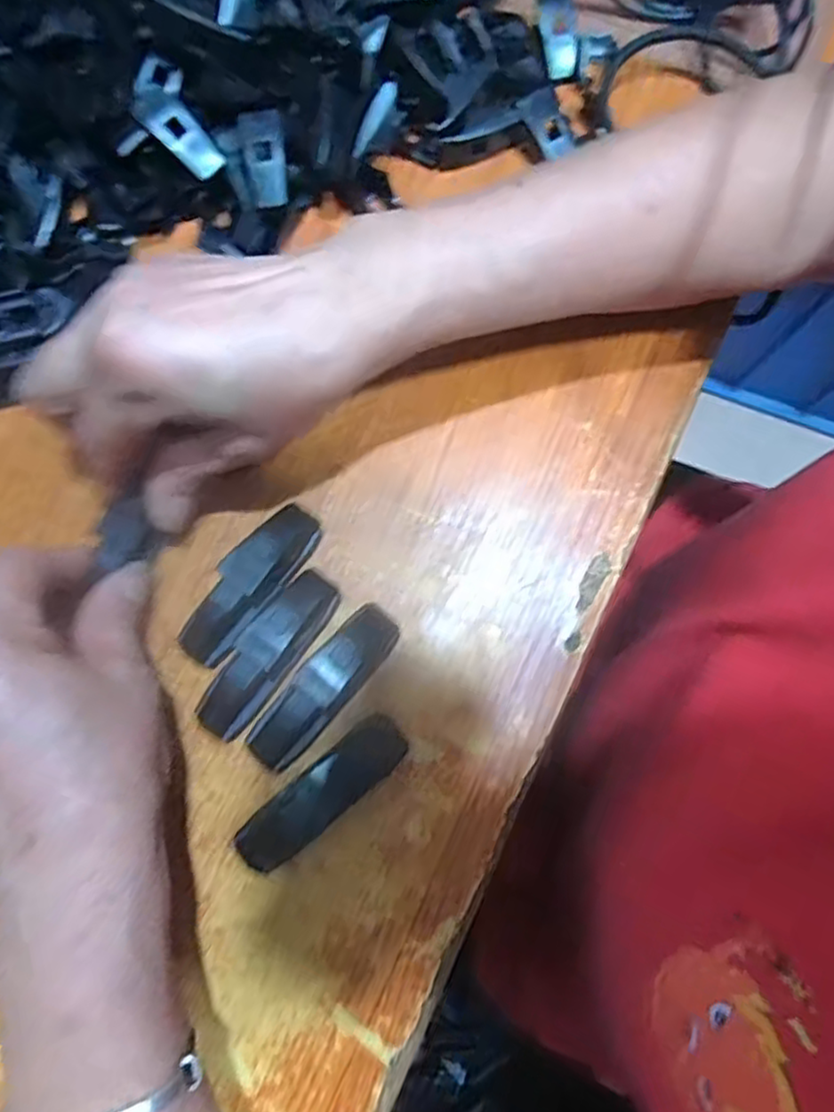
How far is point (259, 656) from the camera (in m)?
0.258
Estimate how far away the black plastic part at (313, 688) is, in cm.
26.7
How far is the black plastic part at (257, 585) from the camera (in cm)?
27.4
